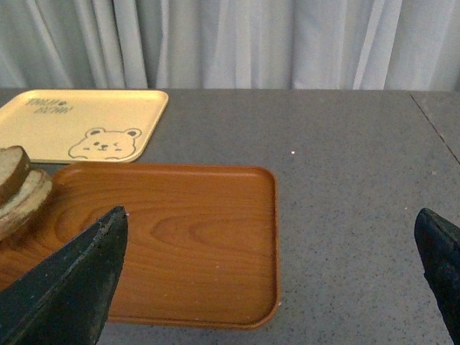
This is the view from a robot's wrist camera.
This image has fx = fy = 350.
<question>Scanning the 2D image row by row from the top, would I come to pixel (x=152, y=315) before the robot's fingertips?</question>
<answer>No.</answer>
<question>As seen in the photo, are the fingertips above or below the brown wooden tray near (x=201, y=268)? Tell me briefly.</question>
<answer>The fingertips appear above the brown wooden tray near (x=201, y=268) in the photo.</answer>
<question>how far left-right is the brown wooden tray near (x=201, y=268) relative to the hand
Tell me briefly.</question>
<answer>Approximately 53 millimetres to the left.</answer>
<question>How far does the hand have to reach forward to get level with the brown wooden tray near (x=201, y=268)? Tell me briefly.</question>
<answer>Estimated 172 millimetres.</answer>
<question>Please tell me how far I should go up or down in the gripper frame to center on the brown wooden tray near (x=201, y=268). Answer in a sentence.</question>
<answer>Nudge it 231 millimetres down.</answer>
